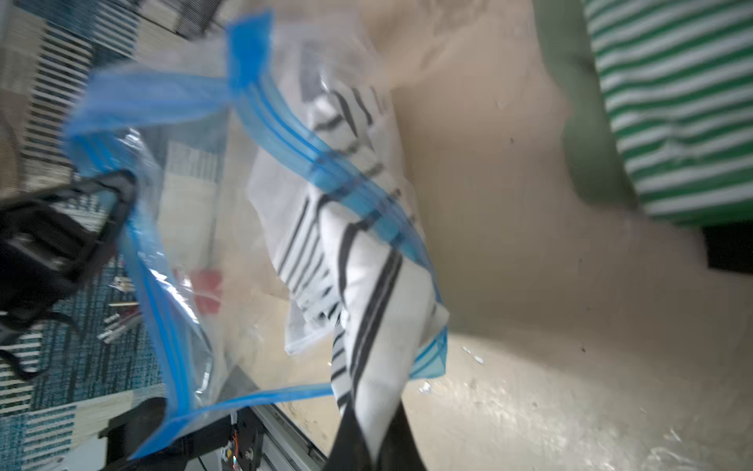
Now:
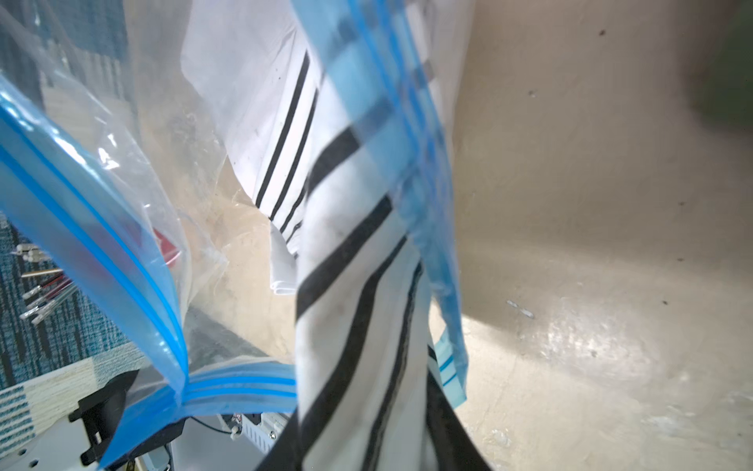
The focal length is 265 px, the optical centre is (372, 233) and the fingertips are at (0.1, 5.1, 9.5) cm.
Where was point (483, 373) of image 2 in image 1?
[446, 422]
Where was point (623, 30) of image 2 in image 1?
[525, 140]
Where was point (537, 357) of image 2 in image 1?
[490, 406]
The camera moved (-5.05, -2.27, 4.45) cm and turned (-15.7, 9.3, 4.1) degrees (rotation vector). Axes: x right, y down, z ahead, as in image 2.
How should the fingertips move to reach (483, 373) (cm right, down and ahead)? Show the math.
In image 1: (446, 422)
Lens distortion: small
With the camera's turn undone = (446, 422) rotated by (15.7, -9.3, -4.1) degrees = (403, 321)
Parallax in x = 403 - 483 = -80 px
Pixels from centre = 403 - 372 = 31 px
Depth = (focal length * move right - pixels from centre * move ahead) / parallax = (265 * (-5.05) - 31 * 4.45) / (-80) = (-1338.25 - 137.95) / (-80) = -1476.2 / (-80) = 18.5 cm
Right of the camera: about 7.8 cm
Down from the camera: about 9.1 cm
From the fingertips = (right, down, depth) - fingertips = (7.8, 9.1, 18.5) - (0.1, 5.1, 9.5) = (7.7, 4.0, 9.0) cm
If I closed now, would that point be between the fingertips? no
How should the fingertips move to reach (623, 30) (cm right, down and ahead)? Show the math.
In image 1: (525, 140)
Lens distortion: small
With the camera's turn undone = (525, 140) rotated by (15.7, -9.3, -4.1) degrees = (480, 49)
Parallax in x = 480 - 623 = -143 px
Pixels from centre = 480 - 372 = 108 px
Depth = (focal length * move right - pixels from centre * move ahead) / parallax = (265 * (-5.05) - 108 * 4.45) / (-143) = (-1338.25 - 480.6) / (-143) = -1818.85 / (-143) = 12.7 cm
Right of the camera: about 12.1 cm
Down from the camera: about -9.1 cm
From the fingertips = (right, down, depth) - fingertips = (12.1, -9.1, 12.7) - (0.1, 5.1, 9.5) = (12.0, -14.2, 3.2) cm
If I closed now, would that point be between the fingertips? no
